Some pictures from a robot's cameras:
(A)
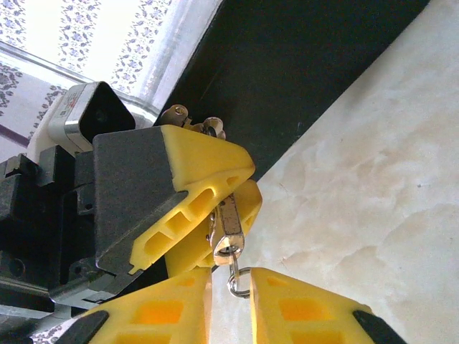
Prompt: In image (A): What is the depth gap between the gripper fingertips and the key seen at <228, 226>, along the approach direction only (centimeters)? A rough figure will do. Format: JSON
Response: {"result_cm": 2}

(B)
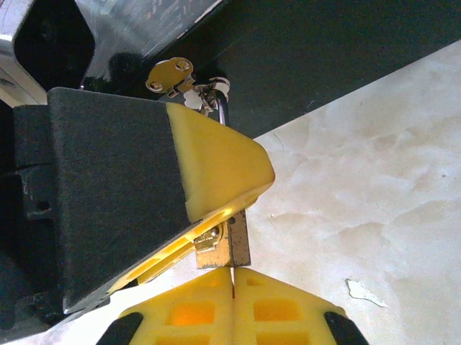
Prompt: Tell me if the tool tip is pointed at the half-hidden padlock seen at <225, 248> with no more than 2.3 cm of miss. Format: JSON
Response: {"result": true}

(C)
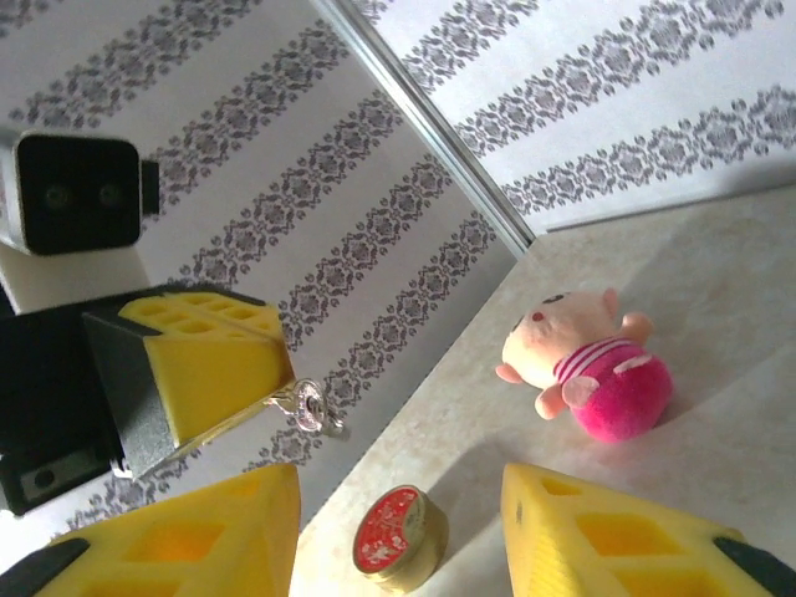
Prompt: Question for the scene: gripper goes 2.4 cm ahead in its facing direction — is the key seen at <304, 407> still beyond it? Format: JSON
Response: {"result": true}

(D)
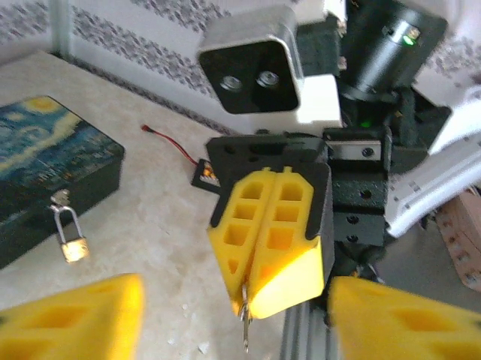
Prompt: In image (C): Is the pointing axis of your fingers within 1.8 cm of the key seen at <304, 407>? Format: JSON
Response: {"result": false}

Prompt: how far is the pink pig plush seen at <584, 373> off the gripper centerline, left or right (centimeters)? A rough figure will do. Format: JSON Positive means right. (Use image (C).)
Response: {"right_cm": 16}

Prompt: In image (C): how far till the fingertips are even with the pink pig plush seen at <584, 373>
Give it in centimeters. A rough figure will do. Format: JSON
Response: {"result_cm": 28}

